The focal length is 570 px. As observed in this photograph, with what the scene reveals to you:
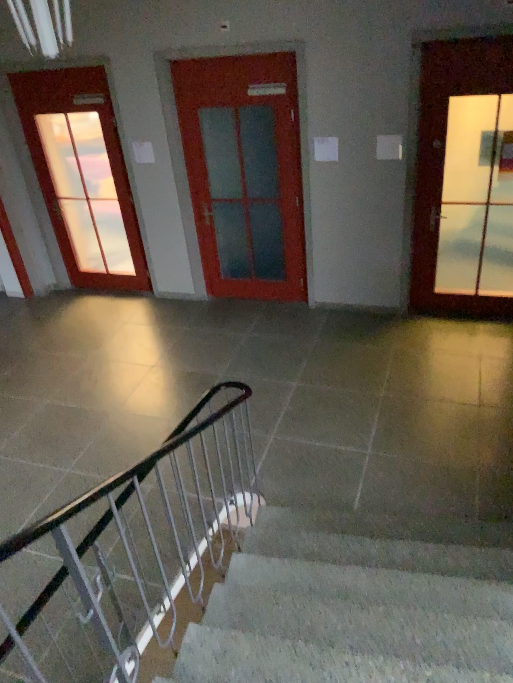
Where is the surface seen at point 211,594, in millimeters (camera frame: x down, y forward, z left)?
(1181, 2566, 200)

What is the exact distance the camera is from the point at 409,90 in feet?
14.9

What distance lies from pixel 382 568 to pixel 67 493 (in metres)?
2.28

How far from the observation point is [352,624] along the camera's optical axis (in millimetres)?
2367

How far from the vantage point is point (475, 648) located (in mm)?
2215

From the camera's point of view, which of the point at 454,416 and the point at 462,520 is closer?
the point at 462,520

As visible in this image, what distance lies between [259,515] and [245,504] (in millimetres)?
483

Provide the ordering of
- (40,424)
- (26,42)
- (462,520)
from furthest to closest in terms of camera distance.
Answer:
(40,424) → (462,520) → (26,42)

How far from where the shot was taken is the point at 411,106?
463 centimetres

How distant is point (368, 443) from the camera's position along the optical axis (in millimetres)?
4152

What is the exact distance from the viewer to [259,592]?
2615 millimetres

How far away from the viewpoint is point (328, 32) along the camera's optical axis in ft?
14.9

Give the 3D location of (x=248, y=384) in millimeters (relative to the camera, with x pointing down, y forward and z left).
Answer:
(430, 4863, 59)

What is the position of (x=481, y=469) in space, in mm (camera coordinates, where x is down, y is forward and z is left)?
(909, 3803, -1511)

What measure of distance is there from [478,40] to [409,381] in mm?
2660

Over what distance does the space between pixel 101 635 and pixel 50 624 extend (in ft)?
4.61

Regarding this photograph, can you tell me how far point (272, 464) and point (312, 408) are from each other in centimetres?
71

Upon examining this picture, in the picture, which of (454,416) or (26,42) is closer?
(26,42)

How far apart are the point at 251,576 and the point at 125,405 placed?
240 cm

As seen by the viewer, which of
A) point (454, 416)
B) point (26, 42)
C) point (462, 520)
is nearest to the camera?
point (26, 42)

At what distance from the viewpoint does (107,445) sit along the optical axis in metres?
4.35

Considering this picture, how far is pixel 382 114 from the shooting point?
472 centimetres
